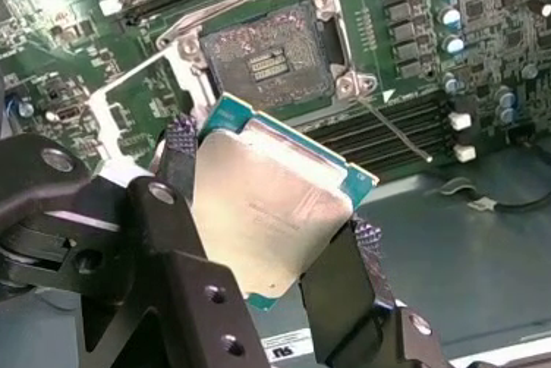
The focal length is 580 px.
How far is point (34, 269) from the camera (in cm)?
10.0
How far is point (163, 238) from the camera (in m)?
0.10
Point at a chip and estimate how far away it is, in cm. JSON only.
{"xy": [267, 62], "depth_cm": 30.3}
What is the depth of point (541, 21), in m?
0.29
